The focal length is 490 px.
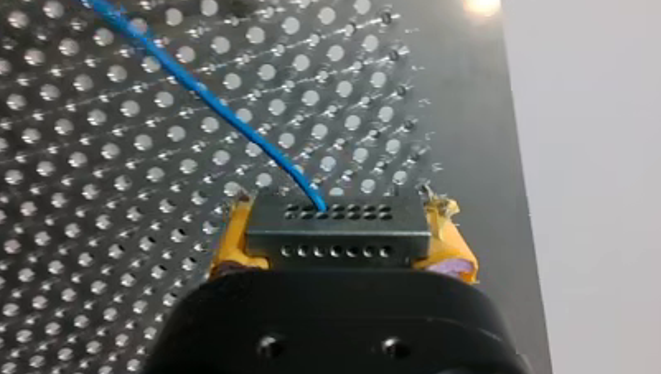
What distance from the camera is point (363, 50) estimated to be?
10.93 inches

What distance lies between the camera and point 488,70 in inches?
11.10

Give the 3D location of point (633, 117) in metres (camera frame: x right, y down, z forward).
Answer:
(0.186, -0.043, 0.303)

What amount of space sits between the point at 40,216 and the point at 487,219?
27.4 centimetres

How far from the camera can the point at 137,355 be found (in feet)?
1.087

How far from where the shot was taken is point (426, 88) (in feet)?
0.932

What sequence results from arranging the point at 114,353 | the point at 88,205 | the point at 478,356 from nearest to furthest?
the point at 478,356
the point at 88,205
the point at 114,353

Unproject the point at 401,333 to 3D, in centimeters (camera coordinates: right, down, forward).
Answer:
(1.1, 2.3, 7.6)

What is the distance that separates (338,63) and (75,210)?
0.594ft

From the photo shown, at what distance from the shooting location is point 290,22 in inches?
10.71

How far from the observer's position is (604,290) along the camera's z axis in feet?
1.104

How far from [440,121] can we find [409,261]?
0.614 feet

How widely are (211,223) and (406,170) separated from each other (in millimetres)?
124

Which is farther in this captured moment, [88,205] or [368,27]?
[88,205]

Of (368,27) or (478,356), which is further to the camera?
(368,27)

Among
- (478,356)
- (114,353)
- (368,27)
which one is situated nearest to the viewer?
(478,356)

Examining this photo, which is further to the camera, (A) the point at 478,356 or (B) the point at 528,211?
(B) the point at 528,211

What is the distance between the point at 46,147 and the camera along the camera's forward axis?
290mm

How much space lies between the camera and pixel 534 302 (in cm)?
32.6

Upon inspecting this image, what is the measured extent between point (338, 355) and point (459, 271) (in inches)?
2.24

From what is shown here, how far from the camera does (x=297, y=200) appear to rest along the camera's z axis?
4.98 inches

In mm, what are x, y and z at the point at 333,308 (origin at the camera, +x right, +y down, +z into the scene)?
(1, 20, 81)
